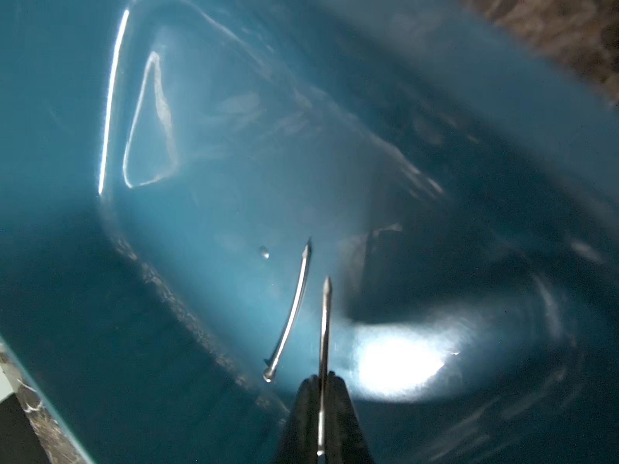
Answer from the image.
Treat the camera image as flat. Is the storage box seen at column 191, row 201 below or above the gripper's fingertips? In the camera image, the storage box seen at column 191, row 201 is above the gripper's fingertips.
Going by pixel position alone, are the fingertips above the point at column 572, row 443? Yes.
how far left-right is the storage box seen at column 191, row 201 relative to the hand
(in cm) Roughly 6.5 centimeters to the left for the storage box seen at column 191, row 201.
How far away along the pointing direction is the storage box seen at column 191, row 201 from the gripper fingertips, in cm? I'd say 6.1 centimeters.
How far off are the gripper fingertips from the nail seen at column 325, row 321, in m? Estimated at 0.026 meters.
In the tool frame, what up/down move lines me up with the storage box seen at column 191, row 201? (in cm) The gripper's vertical error to the storage box seen at column 191, row 201, expressed in its own frame, is 4.5 centimeters up.
